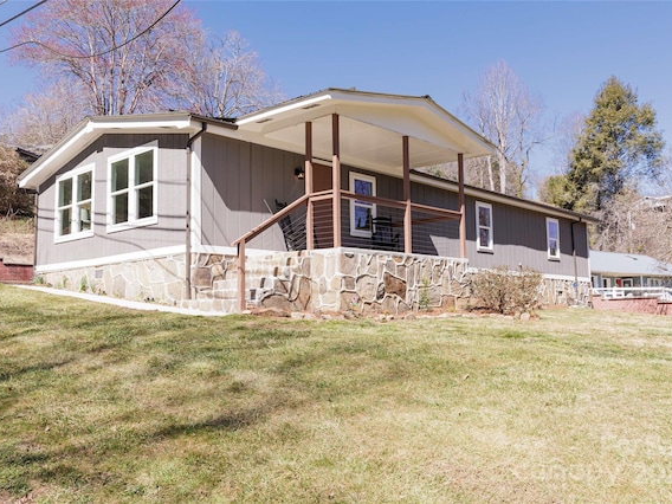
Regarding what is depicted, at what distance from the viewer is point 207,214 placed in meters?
8.92

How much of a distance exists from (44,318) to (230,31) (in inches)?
845

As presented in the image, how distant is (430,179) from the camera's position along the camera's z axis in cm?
1298

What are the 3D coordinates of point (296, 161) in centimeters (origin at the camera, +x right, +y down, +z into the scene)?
(-74, -170, 1043)

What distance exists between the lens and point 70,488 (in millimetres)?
2646

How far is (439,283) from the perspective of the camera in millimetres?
9591

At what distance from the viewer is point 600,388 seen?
395 centimetres

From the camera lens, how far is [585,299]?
18.1m

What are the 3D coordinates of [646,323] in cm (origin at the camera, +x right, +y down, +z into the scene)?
(503, 116, 889)

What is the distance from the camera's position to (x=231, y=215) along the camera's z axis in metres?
9.23

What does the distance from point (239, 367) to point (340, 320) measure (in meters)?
2.74

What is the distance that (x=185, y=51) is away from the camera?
2225cm

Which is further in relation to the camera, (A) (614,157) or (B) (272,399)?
(A) (614,157)

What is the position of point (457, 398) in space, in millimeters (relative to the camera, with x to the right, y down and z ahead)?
(824, 993, 3754)

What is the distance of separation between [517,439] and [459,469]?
52 centimetres

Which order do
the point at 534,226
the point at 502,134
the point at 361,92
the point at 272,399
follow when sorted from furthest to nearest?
1. the point at 502,134
2. the point at 534,226
3. the point at 361,92
4. the point at 272,399

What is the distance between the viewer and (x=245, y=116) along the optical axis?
8.96 metres

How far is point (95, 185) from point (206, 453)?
28.8 ft

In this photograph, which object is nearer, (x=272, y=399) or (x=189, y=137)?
(x=272, y=399)

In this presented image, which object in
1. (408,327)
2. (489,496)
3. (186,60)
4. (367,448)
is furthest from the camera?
(186,60)

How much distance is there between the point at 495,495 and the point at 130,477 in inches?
69.0

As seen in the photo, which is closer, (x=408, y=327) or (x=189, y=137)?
(x=408, y=327)

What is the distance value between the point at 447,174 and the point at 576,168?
9.12 meters
